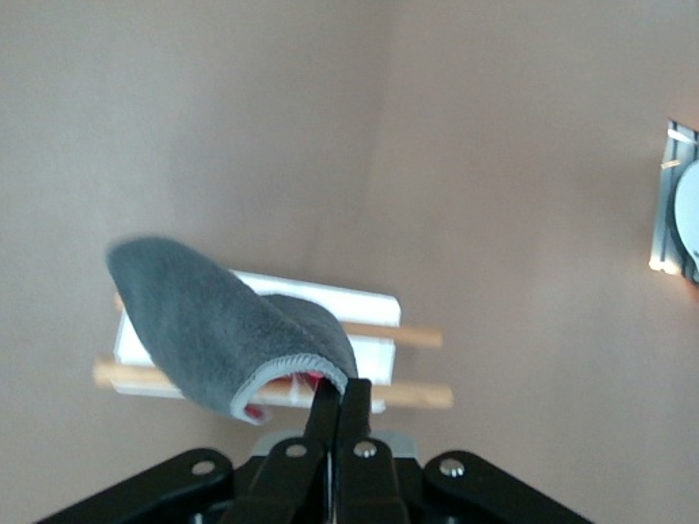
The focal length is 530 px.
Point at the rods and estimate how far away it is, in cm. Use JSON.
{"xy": [399, 394], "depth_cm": 37.0}
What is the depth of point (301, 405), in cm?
47.2
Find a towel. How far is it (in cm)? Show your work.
Location: (216, 333)
Edges: (194, 401), (245, 284)
Apparent span = √((245 − 194)² + (401 − 284)²) = 128 px
True span ≈ 4.5 cm
Depth = focal length × true span ÷ apparent span = 530 × 4.5 ÷ 128 = 18.6 cm
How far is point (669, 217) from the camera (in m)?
0.658
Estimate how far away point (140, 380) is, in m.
0.313
